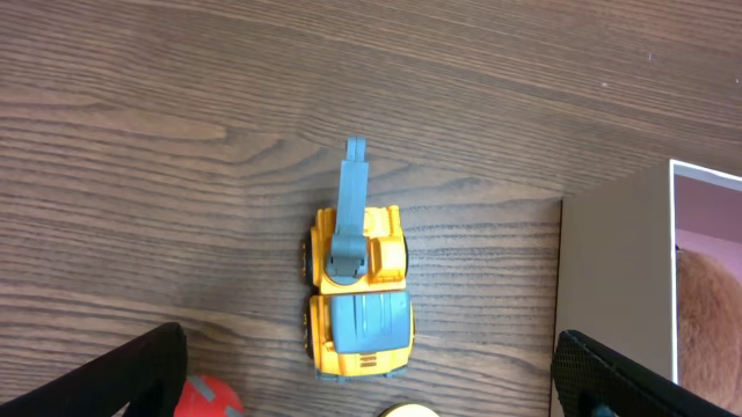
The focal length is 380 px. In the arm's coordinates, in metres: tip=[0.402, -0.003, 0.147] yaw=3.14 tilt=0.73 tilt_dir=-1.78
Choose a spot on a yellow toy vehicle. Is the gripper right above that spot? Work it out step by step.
Yellow toy vehicle: pixel (359, 320)
Going straight down, the gripper lands at: (337, 325)
Error right in the image ≈ 0.011 m
Error up in the image ≈ 0.002 m
Image right, in the arm's axes = (cos(yaw), sin(yaw)) = (cos(3.14), sin(3.14)) = (-1.000, 0.002)
Image up, in the arm's axes = (-sin(yaw), cos(yaw)) = (-0.002, -1.000)
Move = error right × image right + error up × image up = 0.011 × (-1.000, 0.002) + 0.002 × (-0.002, -1.000) = (-0.011, -0.002) m
Goal = tip + move = (0.402, -0.003) + (-0.011, -0.002) = (0.391, -0.005) m
Distance to move = √((-0.011)² + (-0.002)²) = 0.011 m
Lined up (within 0.02 m)? 0.011 < 0.02, so yes
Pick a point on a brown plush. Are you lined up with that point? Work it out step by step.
Brown plush: pixel (710, 289)
Going straight down, the gripper lands at: (337, 325)
Error right in the image ≈ 0.206 m
Error up in the image ≈ 0.019 m
Image right, in the arm's axes = (cos(yaw), sin(yaw)) = (cos(3.14), sin(3.14)) = (-1.000, 0.002)
Image up, in the arm's axes = (-sin(yaw), cos(yaw)) = (-0.002, -1.000)
Move = error right × image right + error up × image up = 0.206 × (-1.000, 0.002) + 0.019 × (-0.002, -1.000) = (-0.206, -0.019) m
Goal = tip + move = (0.402, -0.003) + (-0.206, -0.019) = (0.196, -0.022) m
Distance to move = √((-0.206)² + (-0.019)²) = 0.207 m
Lined up (within 0.02 m)? 0.207 ≥ 0.02, so no
